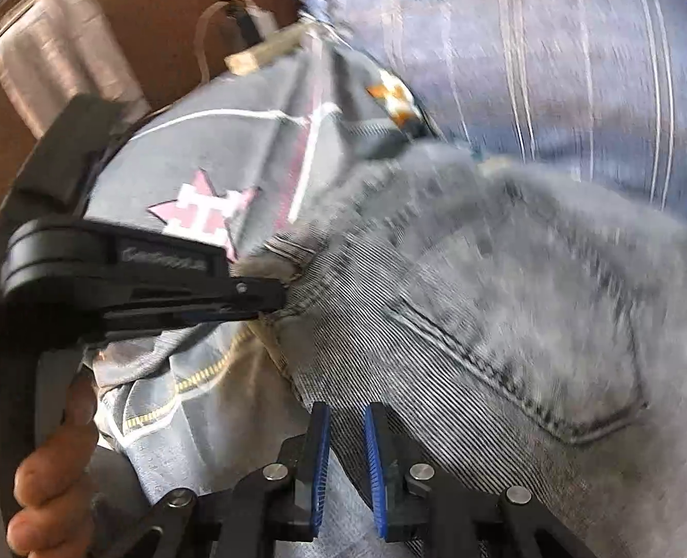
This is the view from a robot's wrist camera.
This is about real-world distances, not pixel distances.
What's the straight distance from point (185, 117) over to point (381, 446)? No need to be exact. Reply in plain English.

The actual distance between point (185, 117) and point (381, 446) is close to 40 centimeters.

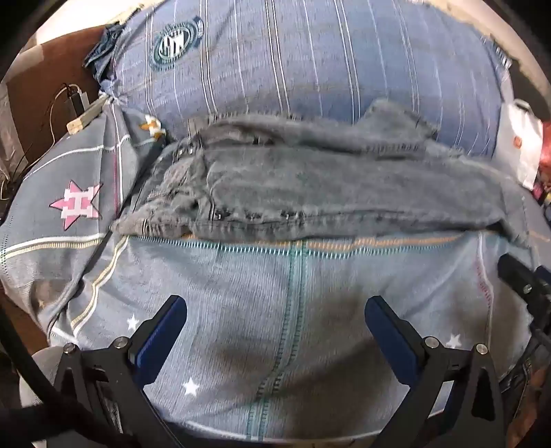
What's the straight distance from point (170, 98) over to point (184, 117)? No need to be exact. Reply in plain English.

The actual distance between point (170, 98) and point (184, 117) is close to 6 centimeters.

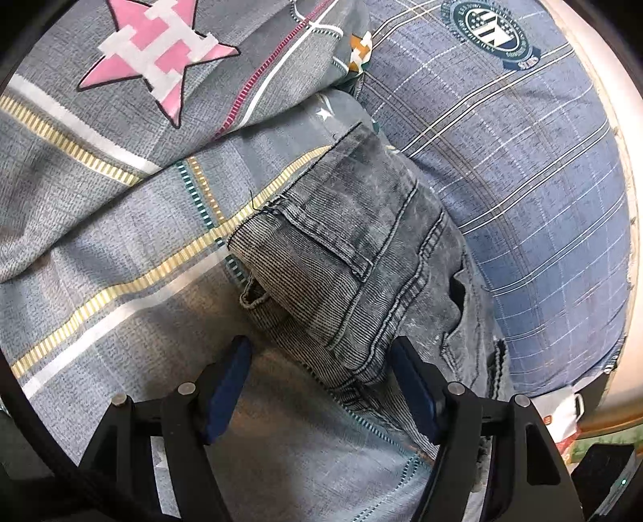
What's the straight distance from point (468, 189) over to point (490, 208)? No need to be exact. Reply in plain English.

The actual distance between point (468, 189) and point (490, 208) is close to 5 centimeters.

